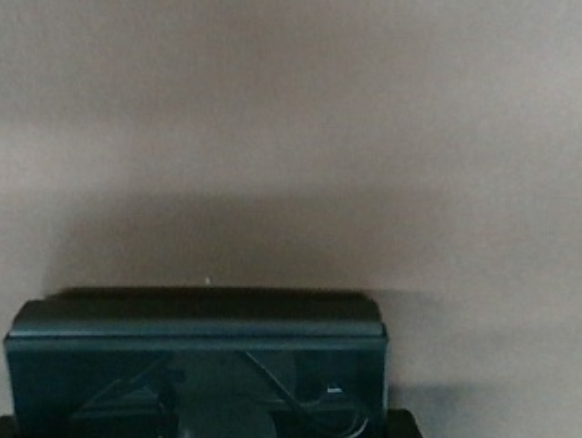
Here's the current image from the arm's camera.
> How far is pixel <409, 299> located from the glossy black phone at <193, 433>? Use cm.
5.0 cm
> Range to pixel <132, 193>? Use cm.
13.5 cm
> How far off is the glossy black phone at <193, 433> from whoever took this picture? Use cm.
13.8 cm
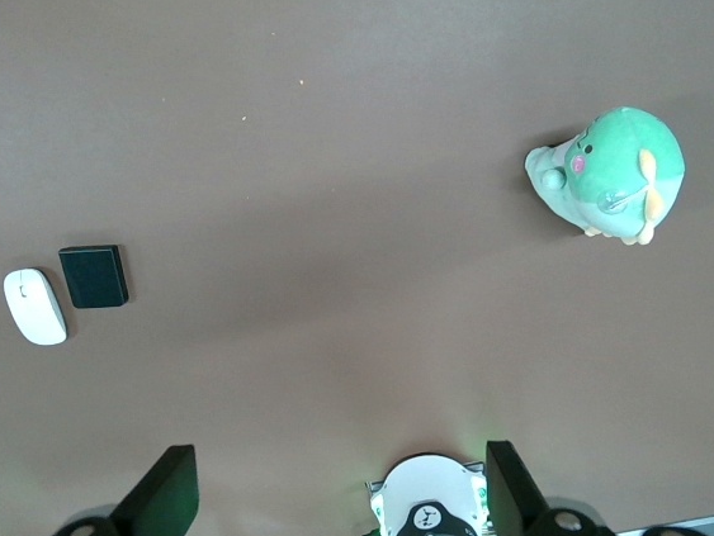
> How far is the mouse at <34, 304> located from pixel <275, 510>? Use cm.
47.7 cm
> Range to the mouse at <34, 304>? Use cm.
67.6 cm
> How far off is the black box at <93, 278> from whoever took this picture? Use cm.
66.4 cm
